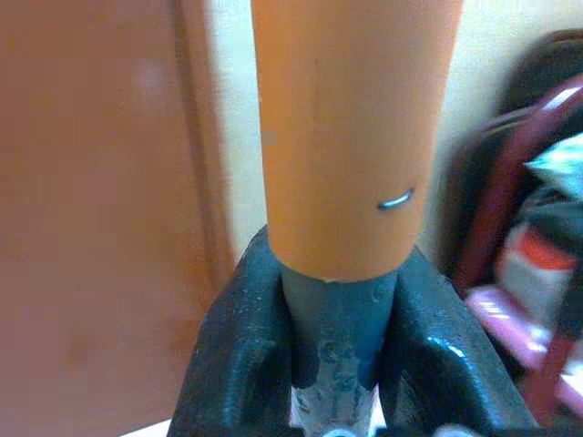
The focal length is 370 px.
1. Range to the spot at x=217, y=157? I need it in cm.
57.9 centimeters
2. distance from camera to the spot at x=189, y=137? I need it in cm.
54.5 centimeters
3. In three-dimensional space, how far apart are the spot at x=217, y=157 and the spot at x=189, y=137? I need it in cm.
5.5 centimeters
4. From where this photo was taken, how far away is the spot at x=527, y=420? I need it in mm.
55 millimeters
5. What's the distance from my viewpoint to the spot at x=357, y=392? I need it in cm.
7.5 centimeters
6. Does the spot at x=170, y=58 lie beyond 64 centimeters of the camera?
No
